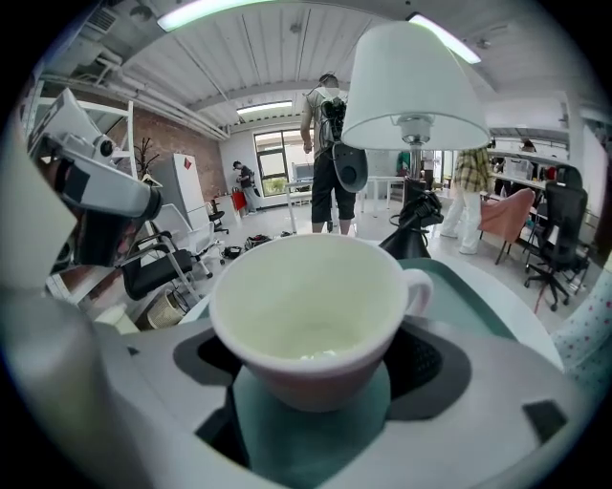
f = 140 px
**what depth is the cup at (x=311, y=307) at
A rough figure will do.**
I'd estimate 10 cm.

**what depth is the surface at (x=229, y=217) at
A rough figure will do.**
I'd estimate 332 cm.

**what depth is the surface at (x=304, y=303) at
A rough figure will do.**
I'd estimate 10 cm.

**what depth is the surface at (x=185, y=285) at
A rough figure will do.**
I'd estimate 73 cm.

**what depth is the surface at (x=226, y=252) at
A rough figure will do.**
I'd estimate 173 cm.

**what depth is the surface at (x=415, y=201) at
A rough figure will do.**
I'd estimate 19 cm.

